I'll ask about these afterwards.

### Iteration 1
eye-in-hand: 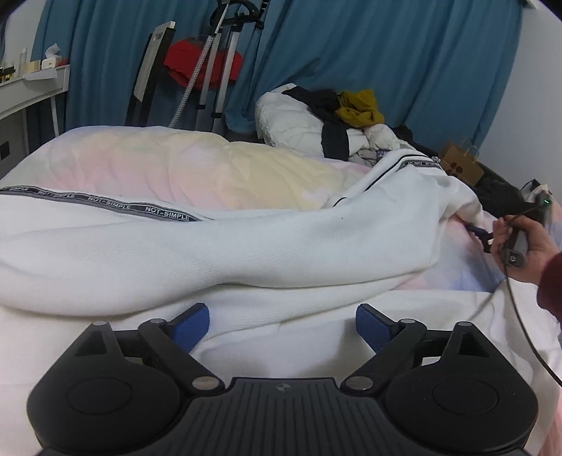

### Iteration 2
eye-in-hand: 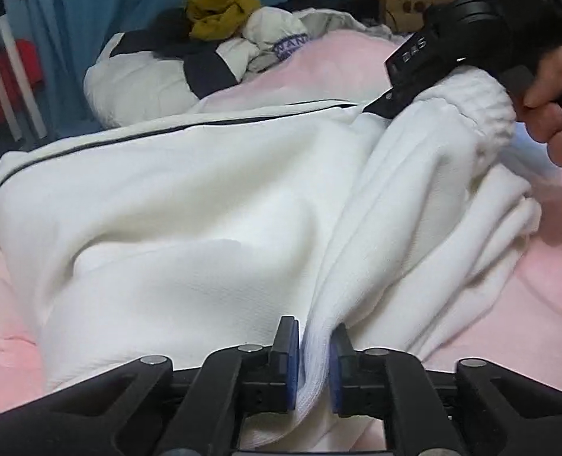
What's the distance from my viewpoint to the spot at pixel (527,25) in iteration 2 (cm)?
20.8 cm
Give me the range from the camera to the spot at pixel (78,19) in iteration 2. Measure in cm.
129.9 cm
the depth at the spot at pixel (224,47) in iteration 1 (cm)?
97.5 cm
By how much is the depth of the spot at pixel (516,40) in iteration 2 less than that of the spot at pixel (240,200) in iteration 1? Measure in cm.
10.8 cm
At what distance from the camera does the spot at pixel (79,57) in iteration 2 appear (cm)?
135.9 cm
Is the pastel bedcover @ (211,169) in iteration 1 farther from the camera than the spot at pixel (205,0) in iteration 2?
no
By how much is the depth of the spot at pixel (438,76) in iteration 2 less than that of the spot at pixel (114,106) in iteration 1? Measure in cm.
85.9 cm
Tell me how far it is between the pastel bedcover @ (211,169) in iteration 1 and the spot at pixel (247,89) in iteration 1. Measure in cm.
114.2 cm
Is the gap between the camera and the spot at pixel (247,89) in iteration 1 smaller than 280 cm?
yes
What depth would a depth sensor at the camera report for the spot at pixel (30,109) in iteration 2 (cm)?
115.0 cm
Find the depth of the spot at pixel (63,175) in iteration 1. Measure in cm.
24.1 cm
